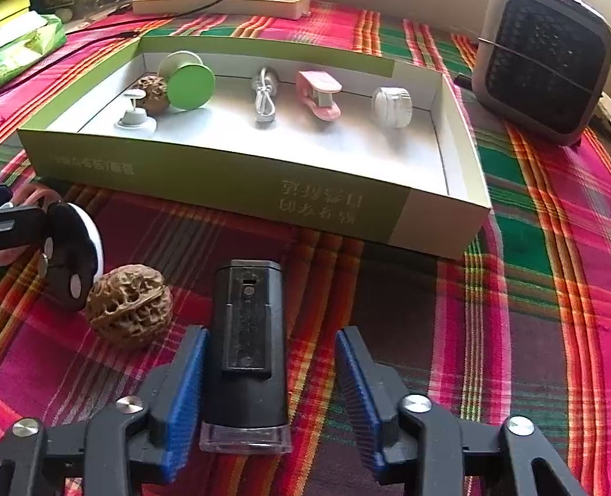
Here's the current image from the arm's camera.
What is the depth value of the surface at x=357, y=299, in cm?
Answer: approx. 14.6 cm
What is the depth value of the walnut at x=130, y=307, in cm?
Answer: approx. 10.5 cm
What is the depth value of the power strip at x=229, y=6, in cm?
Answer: approx. 38.8 cm
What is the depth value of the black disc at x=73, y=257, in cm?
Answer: approx. 11.7 cm
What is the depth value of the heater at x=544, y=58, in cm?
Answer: approx. 21.4 cm
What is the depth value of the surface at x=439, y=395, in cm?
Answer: approx. 12.2 cm
